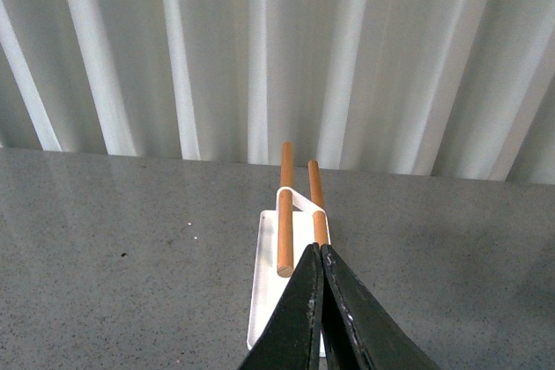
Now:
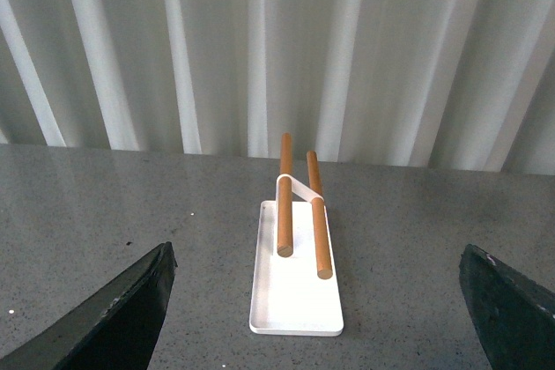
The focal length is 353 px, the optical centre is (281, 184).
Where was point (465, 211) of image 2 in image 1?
[470, 223]
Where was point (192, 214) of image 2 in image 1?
[189, 224]
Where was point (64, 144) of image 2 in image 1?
[60, 148]
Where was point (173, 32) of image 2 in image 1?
[172, 36]
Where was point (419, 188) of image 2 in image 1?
[423, 197]
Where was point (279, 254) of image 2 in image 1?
[279, 274]
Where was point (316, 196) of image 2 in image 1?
[318, 210]
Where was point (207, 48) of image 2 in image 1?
[206, 52]
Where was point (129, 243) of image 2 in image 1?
[123, 254]
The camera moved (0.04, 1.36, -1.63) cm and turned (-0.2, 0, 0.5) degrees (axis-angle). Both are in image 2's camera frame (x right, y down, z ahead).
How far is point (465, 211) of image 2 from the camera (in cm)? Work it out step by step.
In image 1: (470, 223)
Lens distortion: small
Without the rotation = (470, 223) rotated by (0.2, 0, -0.5) degrees = (470, 220)
Parallax in y = 220 - 211 = 9 px, too small to triangulate
Estimated depth ≈ 61.4 cm
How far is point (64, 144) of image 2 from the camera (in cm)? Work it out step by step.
In image 1: (60, 148)
Lens distortion: small
Without the rotation = (60, 148) rotated by (0.2, 0, -0.5) degrees = (60, 149)
Parallax in y = 149 - 144 = 5 px, too small to triangulate
Estimated depth ≈ 76.7 cm
